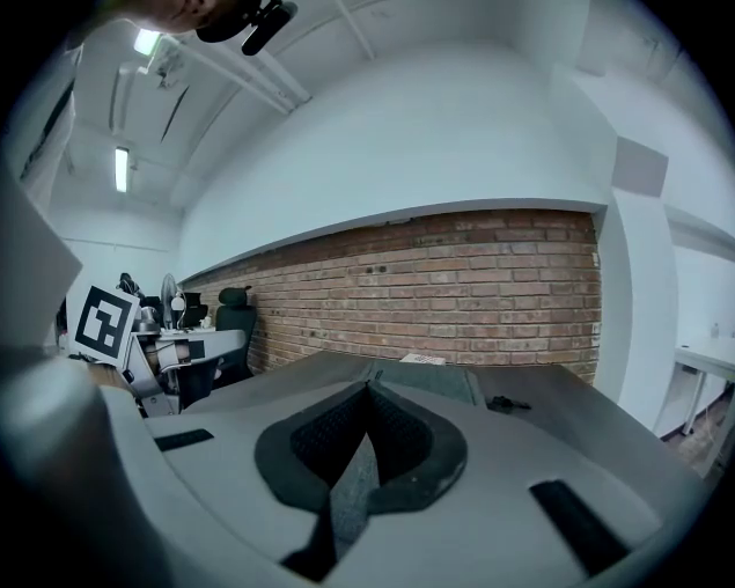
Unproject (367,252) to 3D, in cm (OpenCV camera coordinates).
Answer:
(0.0, -21.0, 88.2)

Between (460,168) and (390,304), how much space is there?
0.665 metres

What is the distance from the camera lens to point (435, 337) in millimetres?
732

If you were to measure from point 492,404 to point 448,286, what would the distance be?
0.484m

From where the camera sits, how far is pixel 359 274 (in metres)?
0.899

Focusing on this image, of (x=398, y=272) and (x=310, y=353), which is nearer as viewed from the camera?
(x=398, y=272)

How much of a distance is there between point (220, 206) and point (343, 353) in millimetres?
2068

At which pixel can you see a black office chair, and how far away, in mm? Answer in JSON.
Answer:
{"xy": [234, 323], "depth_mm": 1150}

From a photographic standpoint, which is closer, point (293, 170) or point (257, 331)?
point (293, 170)

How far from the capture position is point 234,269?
150.1 cm

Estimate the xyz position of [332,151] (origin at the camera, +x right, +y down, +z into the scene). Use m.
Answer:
(-0.200, -0.825, 0.842)

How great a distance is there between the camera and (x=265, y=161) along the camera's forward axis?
3.766 ft

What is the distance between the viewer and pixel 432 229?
747 millimetres

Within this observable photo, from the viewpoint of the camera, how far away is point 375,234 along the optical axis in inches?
34.06

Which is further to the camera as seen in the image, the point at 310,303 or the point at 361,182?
the point at 310,303

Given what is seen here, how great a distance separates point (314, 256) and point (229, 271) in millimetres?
1221

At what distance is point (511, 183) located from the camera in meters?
0.487

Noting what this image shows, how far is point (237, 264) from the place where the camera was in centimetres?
146.7
